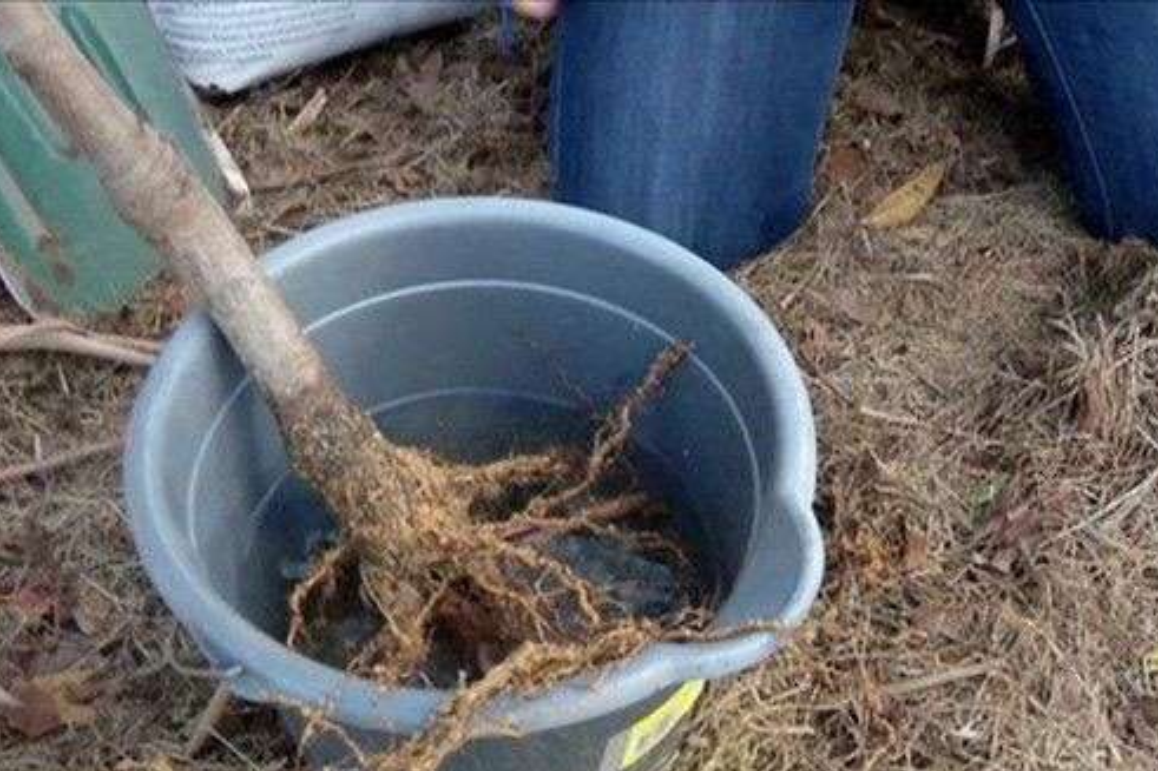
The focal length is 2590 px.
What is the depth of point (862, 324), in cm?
154.0
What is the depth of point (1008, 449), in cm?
147.5
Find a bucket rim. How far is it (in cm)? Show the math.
Position in the image: (508, 710)
Edge pixels: (140, 555), (814, 460)
Size in pixels = √((814 − 140)² + (555 − 460)²) = 681 px
Real size ≈ 29.0 cm
Distance = focal length × real size ÷ size in pixels = 2590 × 29.0 ÷ 681 = 110.3 cm
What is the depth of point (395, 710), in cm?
109.5
